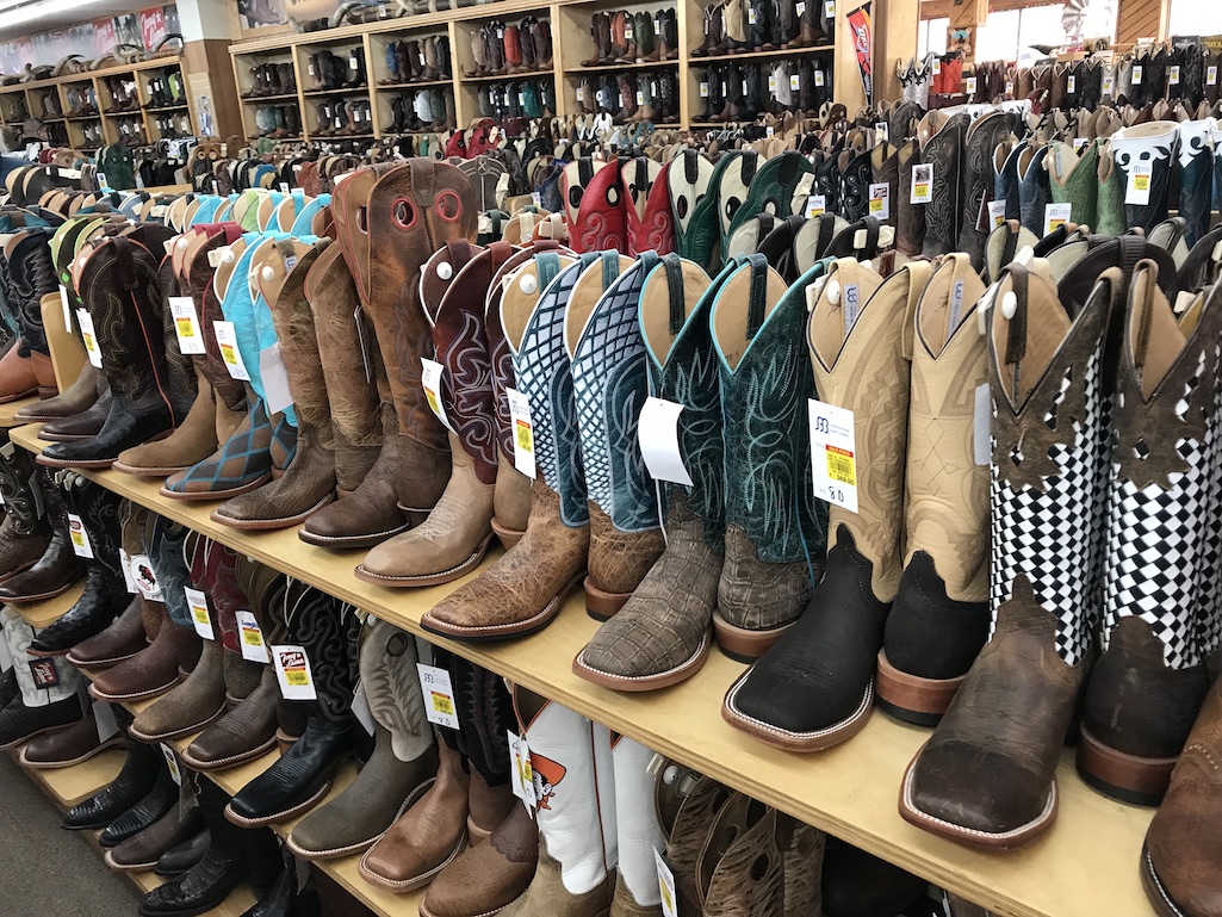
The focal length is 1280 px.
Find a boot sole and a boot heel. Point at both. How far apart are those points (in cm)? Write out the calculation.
Boot sole: at (501, 627), depth ≈ 119.9 cm
Boot heel: at (1123, 772), depth ≈ 90.9 cm
Difference in the image plane ≈ 47.1 cm
Depth difference = 119.9 − 90.9 = 29.0 cm
Total distance = √(difference in the image plane² + depth difference²) = √(47.1² + 29.0²) = 55.3 cm
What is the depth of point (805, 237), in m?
1.233
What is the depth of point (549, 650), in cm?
120.0
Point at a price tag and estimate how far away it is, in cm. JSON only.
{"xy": [833, 453], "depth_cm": 103.7}
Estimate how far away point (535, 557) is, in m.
1.256
